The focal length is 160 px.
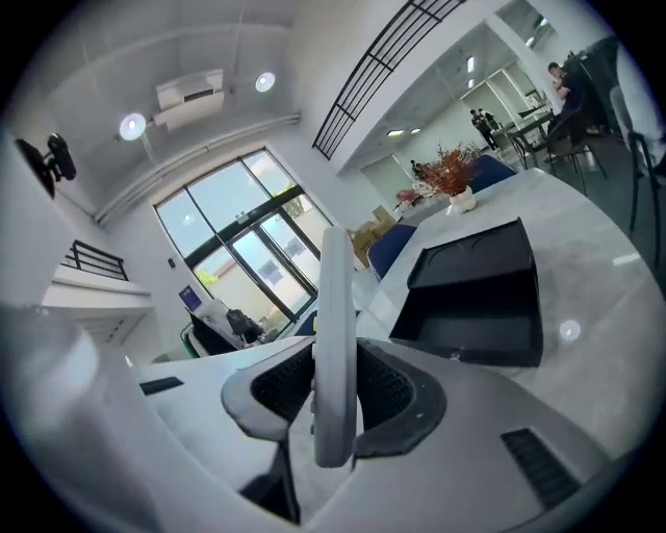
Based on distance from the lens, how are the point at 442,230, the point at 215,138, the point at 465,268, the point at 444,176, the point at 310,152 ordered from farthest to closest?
the point at 310,152 → the point at 215,138 → the point at 442,230 → the point at 444,176 → the point at 465,268

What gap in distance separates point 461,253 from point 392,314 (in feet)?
0.745

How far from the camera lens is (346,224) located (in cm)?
431.0

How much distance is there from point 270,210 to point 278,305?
2.377 meters

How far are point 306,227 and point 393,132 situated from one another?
3.842 meters

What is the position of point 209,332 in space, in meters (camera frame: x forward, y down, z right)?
(2.246, 1.273, -2.234)

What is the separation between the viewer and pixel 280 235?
3.791 metres

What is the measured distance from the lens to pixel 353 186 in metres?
4.640

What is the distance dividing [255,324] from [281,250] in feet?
5.946

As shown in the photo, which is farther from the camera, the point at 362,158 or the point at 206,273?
the point at 362,158

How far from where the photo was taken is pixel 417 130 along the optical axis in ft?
12.842

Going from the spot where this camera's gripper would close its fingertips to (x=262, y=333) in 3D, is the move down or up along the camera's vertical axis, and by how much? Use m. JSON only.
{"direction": "down", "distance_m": 1.457}

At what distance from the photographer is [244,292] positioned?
330.4 cm

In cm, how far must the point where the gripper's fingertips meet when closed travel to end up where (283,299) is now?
383.1

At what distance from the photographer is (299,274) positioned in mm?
3846

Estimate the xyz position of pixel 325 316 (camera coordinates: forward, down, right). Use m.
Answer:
(0.088, 0.032, -0.005)

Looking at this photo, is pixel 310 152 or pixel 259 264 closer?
pixel 259 264

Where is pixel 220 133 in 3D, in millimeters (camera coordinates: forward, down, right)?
(2829, -3322, -2945)

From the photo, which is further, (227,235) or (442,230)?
(227,235)

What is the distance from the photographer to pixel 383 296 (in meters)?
0.504

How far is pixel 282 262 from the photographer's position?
373.1 centimetres

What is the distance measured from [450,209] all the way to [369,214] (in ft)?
14.060

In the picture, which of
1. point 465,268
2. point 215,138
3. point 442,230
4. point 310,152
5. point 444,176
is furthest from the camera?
point 310,152

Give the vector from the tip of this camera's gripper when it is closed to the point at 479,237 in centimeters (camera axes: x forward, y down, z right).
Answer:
(14.6, -10.3, 30.6)

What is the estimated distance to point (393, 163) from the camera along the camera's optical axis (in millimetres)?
5304

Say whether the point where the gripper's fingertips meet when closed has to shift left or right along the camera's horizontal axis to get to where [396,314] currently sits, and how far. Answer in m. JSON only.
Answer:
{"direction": "right", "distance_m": 0.171}

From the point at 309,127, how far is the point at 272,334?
5.956 m
